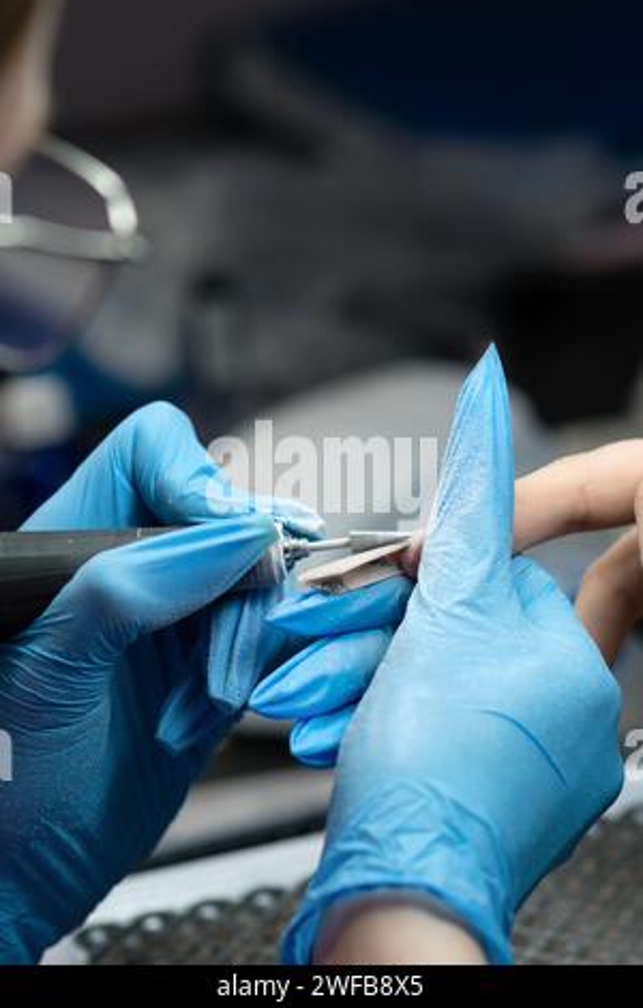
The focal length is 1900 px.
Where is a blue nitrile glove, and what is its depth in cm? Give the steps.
Location: (472, 715)
Edge pixels: (442, 903), (494, 354)
Size in pixels = √((494 - 442)² + (903 - 354)²) = 551 px
Physical size ≈ 18.5 cm
Depth = focal length × physical size / size in pixels = 1900 × 18.5 / 551 = 63.8 cm
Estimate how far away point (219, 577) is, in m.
0.695
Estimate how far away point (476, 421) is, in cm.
68.6
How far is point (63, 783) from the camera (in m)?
0.743
